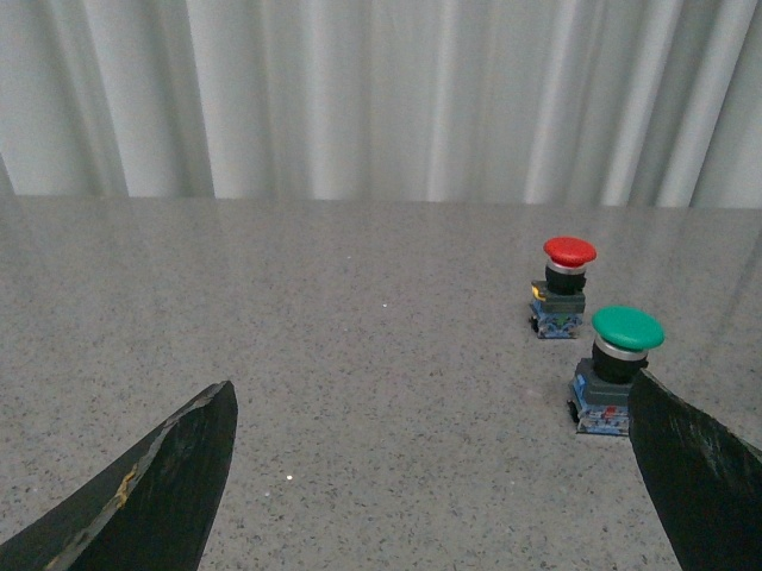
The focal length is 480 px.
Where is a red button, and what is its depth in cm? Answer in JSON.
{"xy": [567, 250], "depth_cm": 35.5}
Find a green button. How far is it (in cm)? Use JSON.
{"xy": [628, 327], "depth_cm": 26.3}
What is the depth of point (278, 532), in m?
0.237
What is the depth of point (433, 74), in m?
0.605
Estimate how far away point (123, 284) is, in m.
0.461
